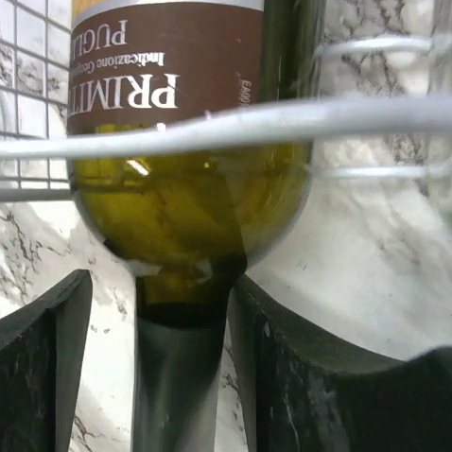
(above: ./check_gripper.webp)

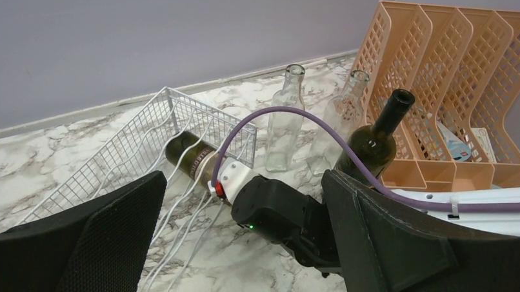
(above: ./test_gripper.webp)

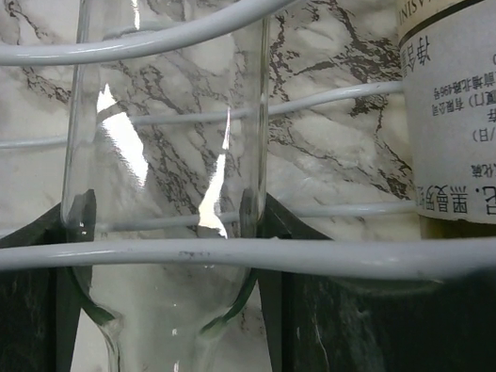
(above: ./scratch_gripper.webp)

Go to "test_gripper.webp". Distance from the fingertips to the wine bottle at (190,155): 14.7 inches.
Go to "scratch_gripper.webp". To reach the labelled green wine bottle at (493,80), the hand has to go right.
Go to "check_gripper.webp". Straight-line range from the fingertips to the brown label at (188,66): 3.2 inches.
